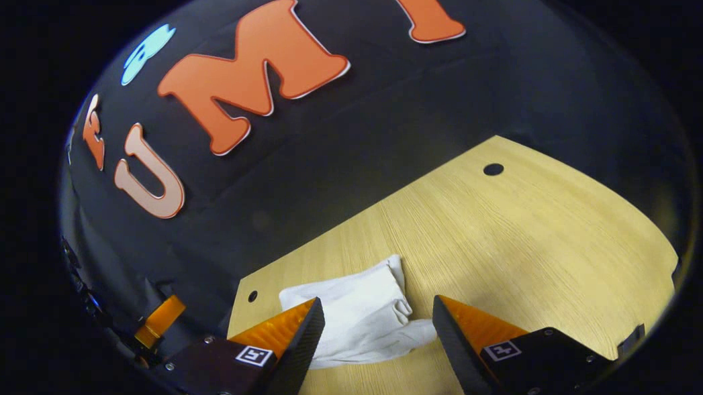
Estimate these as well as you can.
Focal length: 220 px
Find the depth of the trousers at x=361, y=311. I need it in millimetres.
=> 283
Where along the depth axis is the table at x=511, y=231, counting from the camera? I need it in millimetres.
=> 302
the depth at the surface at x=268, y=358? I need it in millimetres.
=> 60
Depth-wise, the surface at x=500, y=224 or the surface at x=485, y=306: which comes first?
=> surface at x=485, y=306
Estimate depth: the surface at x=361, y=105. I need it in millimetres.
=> 455
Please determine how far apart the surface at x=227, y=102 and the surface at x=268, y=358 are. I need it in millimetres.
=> 480
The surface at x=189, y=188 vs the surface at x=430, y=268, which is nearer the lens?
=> surface at x=430, y=268
